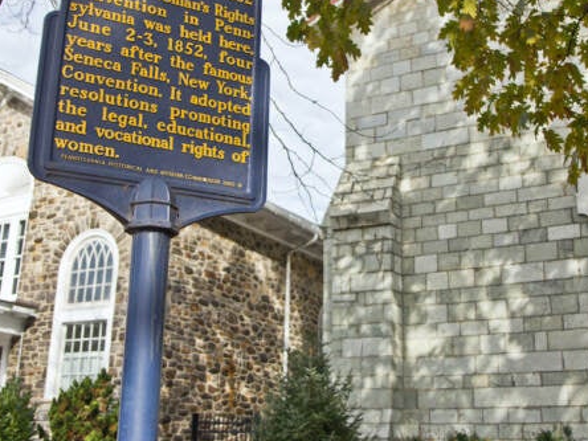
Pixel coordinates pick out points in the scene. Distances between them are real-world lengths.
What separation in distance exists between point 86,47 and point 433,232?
8612mm

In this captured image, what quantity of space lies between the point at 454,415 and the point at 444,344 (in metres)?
1.02

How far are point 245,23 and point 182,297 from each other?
11.8 m

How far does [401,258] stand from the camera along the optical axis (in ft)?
39.8

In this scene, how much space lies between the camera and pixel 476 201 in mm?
11683

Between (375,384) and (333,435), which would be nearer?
(333,435)

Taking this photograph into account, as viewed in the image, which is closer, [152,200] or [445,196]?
[152,200]

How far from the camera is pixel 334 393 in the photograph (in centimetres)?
968

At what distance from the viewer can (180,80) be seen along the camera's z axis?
419cm

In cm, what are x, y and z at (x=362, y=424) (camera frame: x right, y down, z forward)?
(96, 285, 1091)

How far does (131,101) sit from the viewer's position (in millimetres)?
4048

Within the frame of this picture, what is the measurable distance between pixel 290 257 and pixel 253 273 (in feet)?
4.99

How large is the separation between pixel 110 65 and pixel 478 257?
8.40 metres

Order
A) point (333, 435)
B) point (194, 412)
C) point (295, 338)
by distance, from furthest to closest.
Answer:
1. point (295, 338)
2. point (194, 412)
3. point (333, 435)

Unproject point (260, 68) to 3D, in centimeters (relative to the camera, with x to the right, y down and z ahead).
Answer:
(-19, -87, 446)

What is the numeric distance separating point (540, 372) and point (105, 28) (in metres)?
8.41

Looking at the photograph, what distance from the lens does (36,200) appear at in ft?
58.5

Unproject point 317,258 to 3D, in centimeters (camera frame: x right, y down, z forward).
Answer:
(61, 99, 2014)

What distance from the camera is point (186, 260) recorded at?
16001 mm

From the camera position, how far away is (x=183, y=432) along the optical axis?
1538cm

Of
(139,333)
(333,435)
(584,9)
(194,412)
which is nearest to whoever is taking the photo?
(139,333)

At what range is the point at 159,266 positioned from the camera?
3.86 meters
